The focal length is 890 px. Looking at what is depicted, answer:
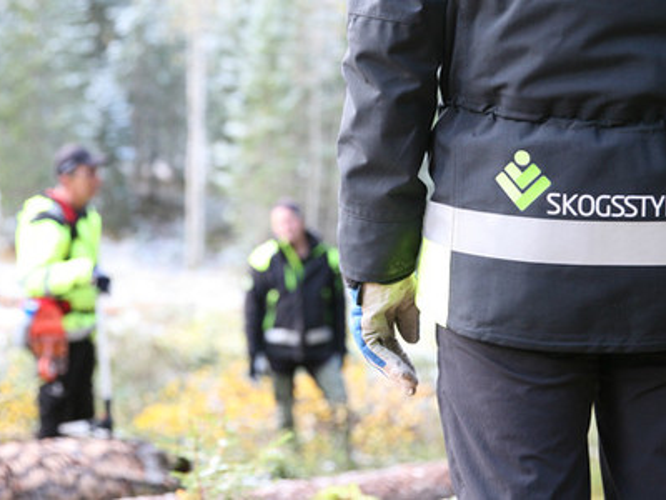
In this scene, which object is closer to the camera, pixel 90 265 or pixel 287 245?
pixel 90 265

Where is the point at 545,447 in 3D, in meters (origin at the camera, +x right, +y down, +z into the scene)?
(0.41, 0.38, 1.71)

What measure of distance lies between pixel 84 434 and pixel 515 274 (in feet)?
16.2

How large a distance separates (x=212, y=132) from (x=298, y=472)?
1045 inches

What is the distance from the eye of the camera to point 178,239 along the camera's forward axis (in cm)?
3265

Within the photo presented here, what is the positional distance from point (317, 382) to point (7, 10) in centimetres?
2020

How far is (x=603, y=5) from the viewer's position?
5.30 ft

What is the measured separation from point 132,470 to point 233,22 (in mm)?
24087

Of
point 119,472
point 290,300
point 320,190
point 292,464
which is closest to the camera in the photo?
point 119,472

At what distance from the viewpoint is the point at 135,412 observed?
395 inches

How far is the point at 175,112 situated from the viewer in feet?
108

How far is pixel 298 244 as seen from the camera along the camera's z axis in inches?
295

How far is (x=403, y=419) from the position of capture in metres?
9.29

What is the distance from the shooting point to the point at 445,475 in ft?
13.4

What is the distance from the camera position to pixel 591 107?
164 cm

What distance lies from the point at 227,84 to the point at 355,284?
26.1 m

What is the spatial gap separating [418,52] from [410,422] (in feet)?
25.6

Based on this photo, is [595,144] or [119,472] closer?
[595,144]

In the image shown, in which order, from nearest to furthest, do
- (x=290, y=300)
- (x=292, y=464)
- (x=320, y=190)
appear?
(x=292, y=464) < (x=290, y=300) < (x=320, y=190)

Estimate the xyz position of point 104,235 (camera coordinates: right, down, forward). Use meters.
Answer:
(-7.85, -0.49, 30.37)

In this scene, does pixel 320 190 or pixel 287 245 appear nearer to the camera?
pixel 287 245

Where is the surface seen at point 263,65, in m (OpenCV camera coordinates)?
(-1.82, -4.85, 23.42)

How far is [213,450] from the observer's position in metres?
2.94
